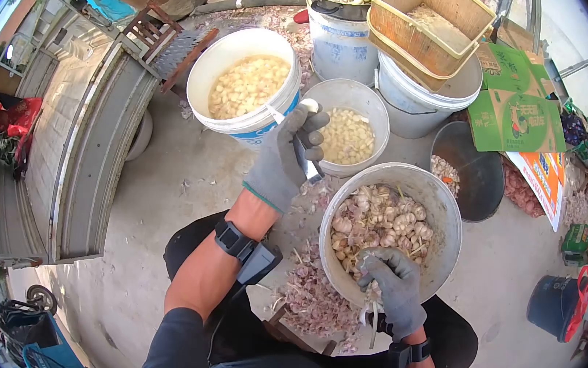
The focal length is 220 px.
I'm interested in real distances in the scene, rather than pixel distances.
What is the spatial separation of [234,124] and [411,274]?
0.47 meters

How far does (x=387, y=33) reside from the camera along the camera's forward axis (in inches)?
14.86

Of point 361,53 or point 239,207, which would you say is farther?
point 361,53

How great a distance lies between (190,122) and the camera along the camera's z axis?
93.6cm

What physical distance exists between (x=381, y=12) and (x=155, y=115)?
1.14m

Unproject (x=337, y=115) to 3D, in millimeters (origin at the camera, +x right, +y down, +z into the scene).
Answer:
(149, -236, 733)

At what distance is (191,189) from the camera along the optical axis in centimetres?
88.3

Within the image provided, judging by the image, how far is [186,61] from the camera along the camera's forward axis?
0.70m

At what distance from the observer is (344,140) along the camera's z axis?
2.378 ft

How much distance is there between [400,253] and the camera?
0.979ft

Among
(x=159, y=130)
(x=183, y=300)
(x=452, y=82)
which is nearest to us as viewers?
(x=183, y=300)

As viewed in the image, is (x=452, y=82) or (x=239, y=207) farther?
(x=452, y=82)

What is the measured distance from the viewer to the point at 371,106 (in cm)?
61.5

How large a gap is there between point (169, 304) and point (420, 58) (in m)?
0.64

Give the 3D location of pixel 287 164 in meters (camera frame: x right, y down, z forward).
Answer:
(-0.009, -0.026, 0.293)

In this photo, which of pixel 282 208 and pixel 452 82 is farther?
pixel 452 82

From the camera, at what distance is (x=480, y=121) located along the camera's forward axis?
434 mm

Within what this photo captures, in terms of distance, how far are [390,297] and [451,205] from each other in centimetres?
26.2

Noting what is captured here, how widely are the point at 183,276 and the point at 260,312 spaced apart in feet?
2.04

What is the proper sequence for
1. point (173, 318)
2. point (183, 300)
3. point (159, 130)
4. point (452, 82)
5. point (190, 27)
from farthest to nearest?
point (190, 27) → point (159, 130) → point (452, 82) → point (183, 300) → point (173, 318)

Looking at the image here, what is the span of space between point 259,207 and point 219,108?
0.45 m

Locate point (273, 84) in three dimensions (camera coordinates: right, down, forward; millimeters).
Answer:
(-61, -293, 615)

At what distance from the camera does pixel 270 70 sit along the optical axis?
2.057 ft
